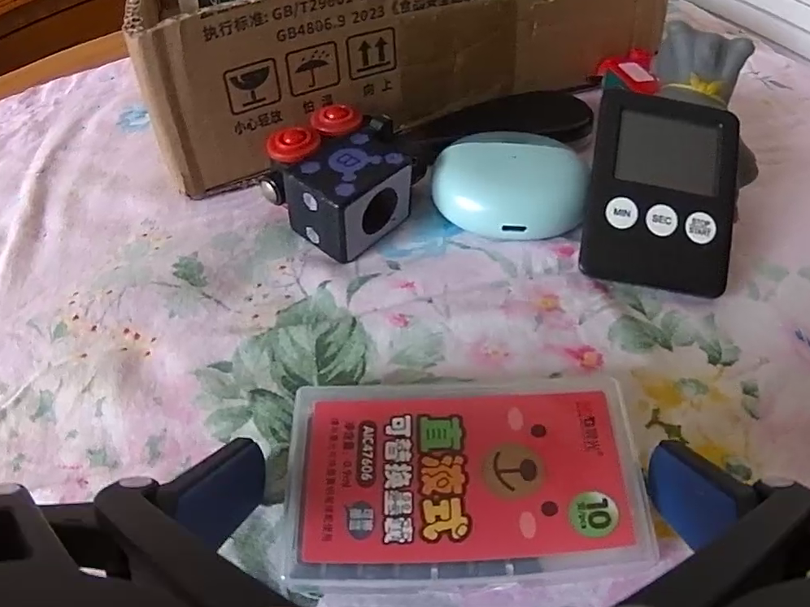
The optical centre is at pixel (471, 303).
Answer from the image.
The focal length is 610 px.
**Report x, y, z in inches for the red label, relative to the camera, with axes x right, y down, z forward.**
(0.4, 1.7, 5.6)

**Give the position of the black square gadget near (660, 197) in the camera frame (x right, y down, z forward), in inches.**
(2.8, -1.4, 7.7)

